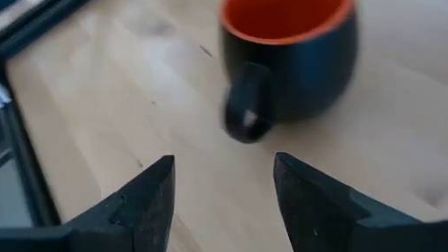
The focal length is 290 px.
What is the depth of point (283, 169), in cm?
9.7
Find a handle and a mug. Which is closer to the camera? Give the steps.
Handle: at (249, 108), depth ≈ 18.5 cm
Mug: at (290, 18), depth ≈ 23.8 cm
Compare the depths: 18.5 < 23.8
Answer: handle
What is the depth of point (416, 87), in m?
0.238
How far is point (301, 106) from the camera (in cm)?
20.4
